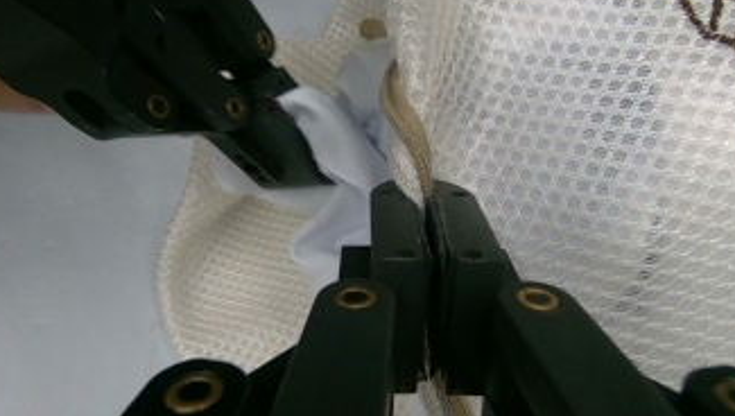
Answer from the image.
The camera is separated from the surface at [557, 125] by 15cm.
When the surface at [405, 211] and the surface at [543, 267] are compared by camera distance, the farther is the surface at [543, 267].
When the surface at [132, 353] and the surface at [200, 21] are compared by distance to the camera, the closer is the surface at [200, 21].
